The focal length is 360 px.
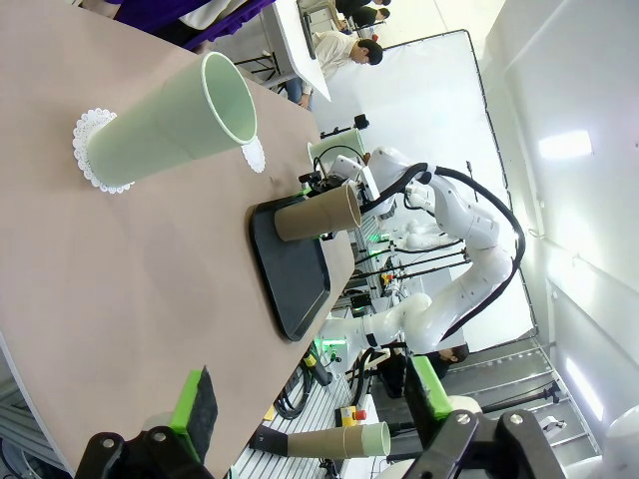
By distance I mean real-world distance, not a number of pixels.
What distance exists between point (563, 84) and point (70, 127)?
11.853 ft

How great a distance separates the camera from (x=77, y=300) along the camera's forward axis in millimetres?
263

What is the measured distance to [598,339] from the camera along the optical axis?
273.1cm

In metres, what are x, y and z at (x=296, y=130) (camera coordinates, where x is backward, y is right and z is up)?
(-1.155, -0.059, 0.386)

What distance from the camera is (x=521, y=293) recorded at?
12.094 feet

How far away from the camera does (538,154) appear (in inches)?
133.58

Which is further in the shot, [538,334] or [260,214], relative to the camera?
[538,334]

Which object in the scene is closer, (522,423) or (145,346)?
(522,423)

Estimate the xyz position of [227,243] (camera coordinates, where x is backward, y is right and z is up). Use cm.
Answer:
(-54.5, -13.3, 0.5)

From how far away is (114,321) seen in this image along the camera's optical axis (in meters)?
0.298

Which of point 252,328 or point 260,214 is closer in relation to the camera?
point 252,328

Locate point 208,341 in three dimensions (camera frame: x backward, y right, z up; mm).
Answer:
(-433, -133, -119)

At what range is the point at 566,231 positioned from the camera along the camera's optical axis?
10.329 feet

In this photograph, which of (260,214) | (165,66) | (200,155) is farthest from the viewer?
(260,214)

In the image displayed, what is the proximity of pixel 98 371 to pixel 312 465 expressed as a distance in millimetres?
837

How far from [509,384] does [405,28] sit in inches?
162.11

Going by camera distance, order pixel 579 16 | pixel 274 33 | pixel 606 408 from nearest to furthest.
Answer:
pixel 274 33 → pixel 579 16 → pixel 606 408

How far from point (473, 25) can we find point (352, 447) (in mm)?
4275

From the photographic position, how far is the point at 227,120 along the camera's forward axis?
31.4 centimetres

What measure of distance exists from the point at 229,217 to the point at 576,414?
4.311 m

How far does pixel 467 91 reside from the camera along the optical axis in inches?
130.65

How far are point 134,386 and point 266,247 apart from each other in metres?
0.408

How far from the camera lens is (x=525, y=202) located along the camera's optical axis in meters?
3.844
